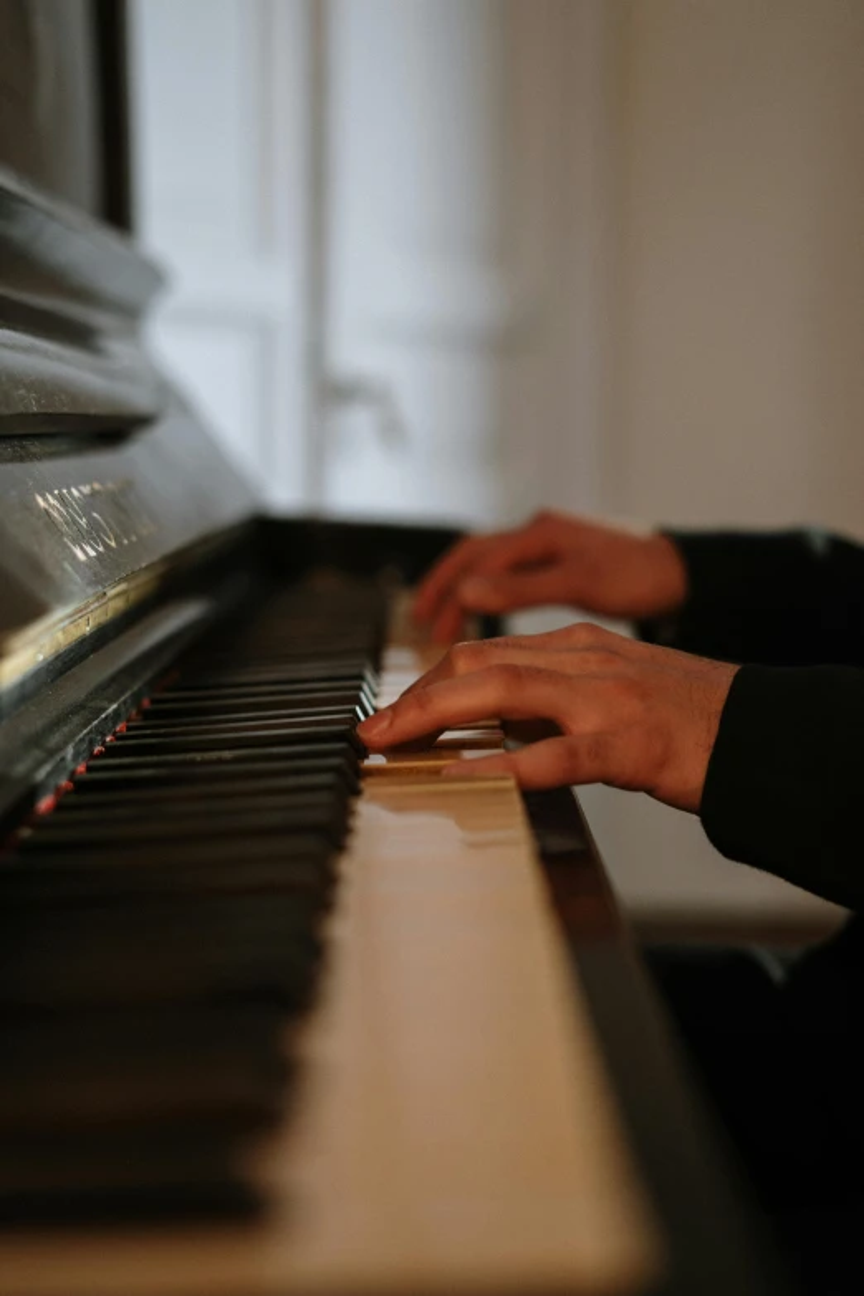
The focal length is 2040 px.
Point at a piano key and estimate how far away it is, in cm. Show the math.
Location: (186, 826)
Edge pixels: (20, 836), (345, 820)
Size in pixels = sqrt((345 - 20)^2 + (836 - 820)^2) = 325 px
Real size: about 9.3 cm
Depth = focal length * real size / size in pixels = 2040 * 9.3 / 325 = 58.4 cm
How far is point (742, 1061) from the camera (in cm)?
81.2
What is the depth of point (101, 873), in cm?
56.0
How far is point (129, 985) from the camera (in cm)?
49.8
